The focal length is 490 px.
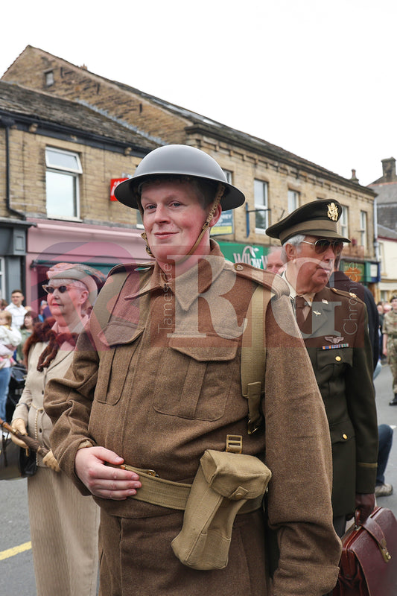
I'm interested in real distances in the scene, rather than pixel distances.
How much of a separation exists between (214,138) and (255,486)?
17.3 m

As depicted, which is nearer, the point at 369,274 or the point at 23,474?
the point at 23,474

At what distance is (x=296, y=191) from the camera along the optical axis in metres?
21.9

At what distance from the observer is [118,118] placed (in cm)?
1875

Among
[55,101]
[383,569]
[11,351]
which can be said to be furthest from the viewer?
[55,101]

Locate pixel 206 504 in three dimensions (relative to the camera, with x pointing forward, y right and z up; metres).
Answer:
(1.40, 0.02, -0.59)

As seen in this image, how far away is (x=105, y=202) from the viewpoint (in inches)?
562

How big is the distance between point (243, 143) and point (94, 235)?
25.3 ft

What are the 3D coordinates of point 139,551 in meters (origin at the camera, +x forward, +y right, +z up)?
(1.48, -0.18, -0.76)

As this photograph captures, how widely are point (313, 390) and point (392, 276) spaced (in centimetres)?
3175

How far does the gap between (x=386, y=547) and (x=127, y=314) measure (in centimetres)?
156

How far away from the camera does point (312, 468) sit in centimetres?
145

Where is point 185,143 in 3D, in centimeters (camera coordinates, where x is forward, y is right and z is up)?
(1692, -46, 528)

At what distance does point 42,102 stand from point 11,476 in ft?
46.6

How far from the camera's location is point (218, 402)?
1461 millimetres

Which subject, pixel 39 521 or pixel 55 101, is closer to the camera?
pixel 39 521

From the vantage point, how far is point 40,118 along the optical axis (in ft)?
41.6

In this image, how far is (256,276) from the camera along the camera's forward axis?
160cm

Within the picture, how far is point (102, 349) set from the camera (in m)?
1.76

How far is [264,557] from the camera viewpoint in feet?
5.24

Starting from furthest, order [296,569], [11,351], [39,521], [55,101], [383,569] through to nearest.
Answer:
[55,101] > [11,351] > [39,521] > [383,569] > [296,569]

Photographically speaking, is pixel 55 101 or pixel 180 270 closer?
pixel 180 270

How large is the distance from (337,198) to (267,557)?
25.3m
